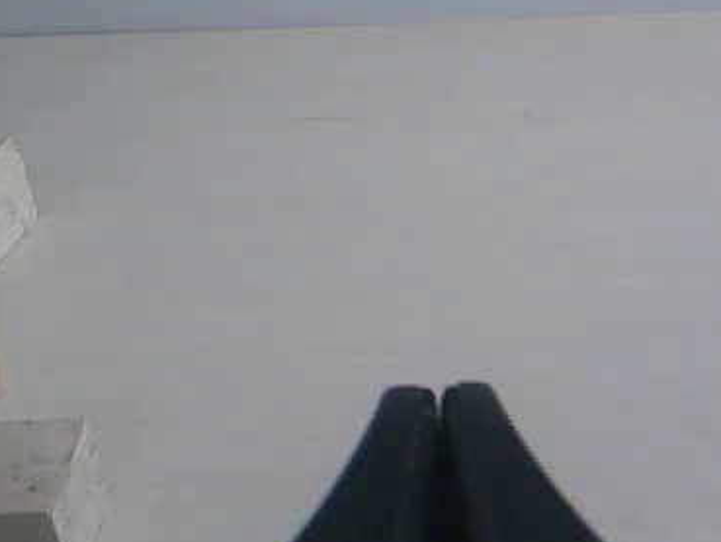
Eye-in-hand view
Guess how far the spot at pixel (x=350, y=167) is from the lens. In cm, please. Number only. 51.9
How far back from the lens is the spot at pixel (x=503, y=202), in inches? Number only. 19.0
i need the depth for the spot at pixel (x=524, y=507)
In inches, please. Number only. 3.4
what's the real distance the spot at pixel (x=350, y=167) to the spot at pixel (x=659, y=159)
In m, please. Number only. 0.167
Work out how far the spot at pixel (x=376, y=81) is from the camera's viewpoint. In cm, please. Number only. 60.1
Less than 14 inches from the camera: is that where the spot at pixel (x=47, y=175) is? No.
